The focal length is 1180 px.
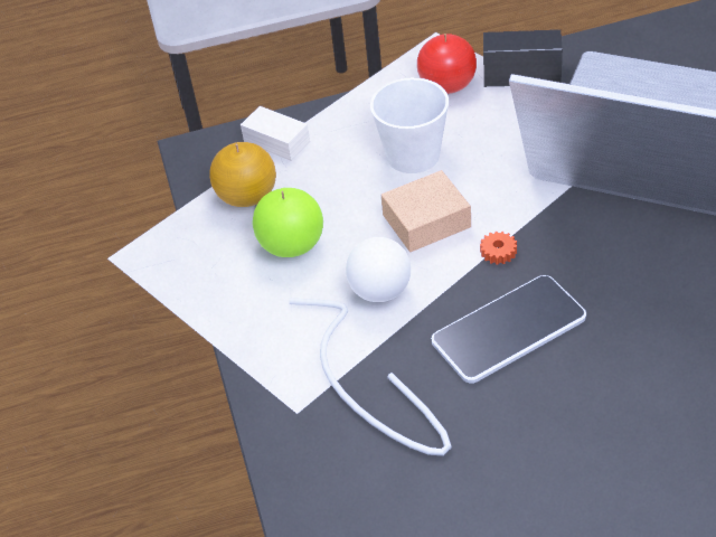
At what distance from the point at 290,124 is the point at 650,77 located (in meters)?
0.43

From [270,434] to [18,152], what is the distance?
1.83m

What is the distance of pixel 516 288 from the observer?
1218mm

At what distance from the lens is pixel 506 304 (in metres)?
1.19

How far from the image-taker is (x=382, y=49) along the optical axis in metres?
2.90

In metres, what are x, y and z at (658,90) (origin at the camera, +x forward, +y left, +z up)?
(1.390, -0.352, 0.209)

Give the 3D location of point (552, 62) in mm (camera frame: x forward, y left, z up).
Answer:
(1406, -231, 245)

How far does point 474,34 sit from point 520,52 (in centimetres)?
154.4

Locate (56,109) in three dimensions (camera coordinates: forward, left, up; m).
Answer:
(2.854, 0.728, 0.385)

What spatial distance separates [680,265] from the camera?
1.22 meters

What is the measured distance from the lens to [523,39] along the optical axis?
1410 millimetres

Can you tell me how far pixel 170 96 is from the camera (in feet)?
9.34

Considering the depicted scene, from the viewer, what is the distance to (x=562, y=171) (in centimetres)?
128.4

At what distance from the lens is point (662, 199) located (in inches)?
49.90

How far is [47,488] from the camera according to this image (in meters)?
2.11
